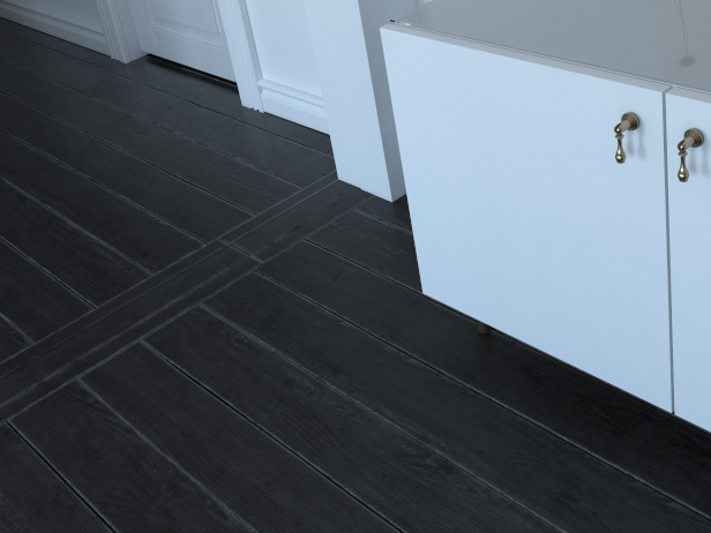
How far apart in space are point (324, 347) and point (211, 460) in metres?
0.38

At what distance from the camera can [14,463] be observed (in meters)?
2.15

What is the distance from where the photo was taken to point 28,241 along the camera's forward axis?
9.56ft

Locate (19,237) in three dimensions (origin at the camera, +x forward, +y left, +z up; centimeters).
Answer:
(295, 98, 9)

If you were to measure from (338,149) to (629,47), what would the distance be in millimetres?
5380

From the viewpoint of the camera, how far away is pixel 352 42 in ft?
8.34

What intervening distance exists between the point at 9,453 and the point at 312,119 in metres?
1.46

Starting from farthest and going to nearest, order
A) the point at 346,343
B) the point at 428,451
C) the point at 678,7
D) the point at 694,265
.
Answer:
the point at 678,7 > the point at 346,343 > the point at 428,451 > the point at 694,265

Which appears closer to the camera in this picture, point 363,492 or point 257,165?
point 363,492

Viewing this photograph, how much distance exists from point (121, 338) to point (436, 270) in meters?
0.81

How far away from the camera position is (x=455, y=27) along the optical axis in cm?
683

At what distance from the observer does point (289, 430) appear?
6.86ft

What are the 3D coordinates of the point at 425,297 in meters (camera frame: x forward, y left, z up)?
(2.39, -0.16, -0.07)

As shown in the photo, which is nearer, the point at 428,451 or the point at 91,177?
the point at 428,451

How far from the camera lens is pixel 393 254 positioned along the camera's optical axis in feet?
8.38

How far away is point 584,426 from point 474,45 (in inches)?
29.8

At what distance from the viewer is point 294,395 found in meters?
2.18

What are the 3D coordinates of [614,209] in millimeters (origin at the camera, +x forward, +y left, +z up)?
(1643, -417, 93)

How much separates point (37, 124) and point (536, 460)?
7.98 ft

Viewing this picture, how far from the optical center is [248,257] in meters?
2.65

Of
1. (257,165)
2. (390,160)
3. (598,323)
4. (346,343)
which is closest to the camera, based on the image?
(598,323)

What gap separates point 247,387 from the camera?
87.6 inches

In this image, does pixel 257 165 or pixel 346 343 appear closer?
pixel 346 343
